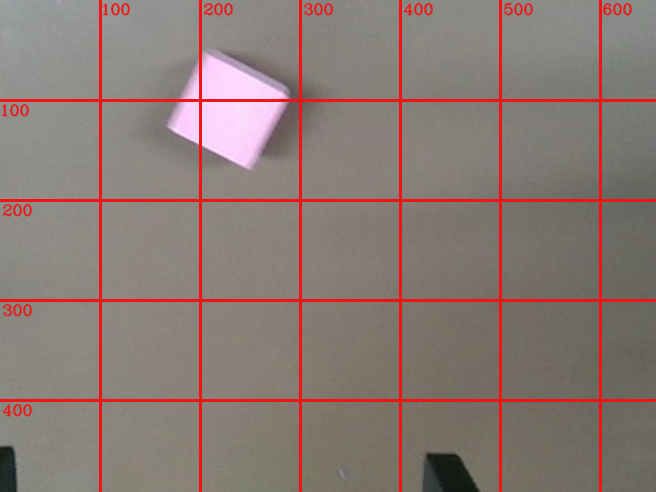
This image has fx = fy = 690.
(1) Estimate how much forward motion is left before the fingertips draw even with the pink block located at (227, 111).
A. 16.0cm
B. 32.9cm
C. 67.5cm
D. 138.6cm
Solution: B. 32.9cm
